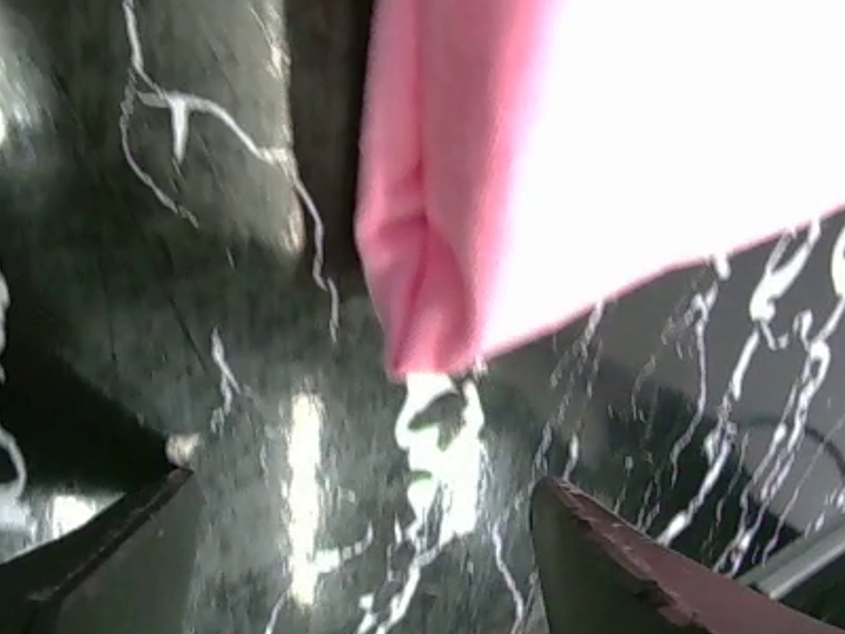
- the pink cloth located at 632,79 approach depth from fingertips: 0.032 m
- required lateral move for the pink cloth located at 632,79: right
